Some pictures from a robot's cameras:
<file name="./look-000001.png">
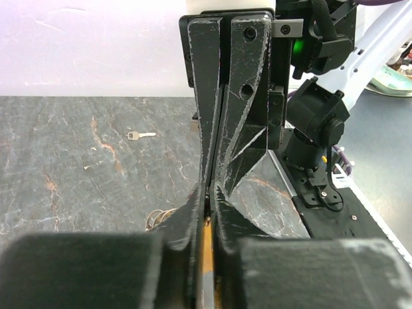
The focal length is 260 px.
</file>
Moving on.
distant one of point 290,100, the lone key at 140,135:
The lone key at 140,135
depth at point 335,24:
10 inches
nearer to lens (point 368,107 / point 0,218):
Point 0,218
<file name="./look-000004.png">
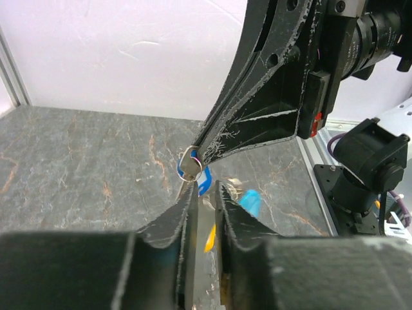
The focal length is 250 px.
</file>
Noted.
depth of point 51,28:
23 inches
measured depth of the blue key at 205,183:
8 inches
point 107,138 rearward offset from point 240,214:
18 inches
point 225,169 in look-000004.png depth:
19 inches
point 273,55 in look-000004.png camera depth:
6 inches
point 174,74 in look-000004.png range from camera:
25 inches
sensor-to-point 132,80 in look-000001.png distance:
25 inches
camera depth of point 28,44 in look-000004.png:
24 inches
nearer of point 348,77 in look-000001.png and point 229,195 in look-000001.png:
Point 229,195 in look-000001.png
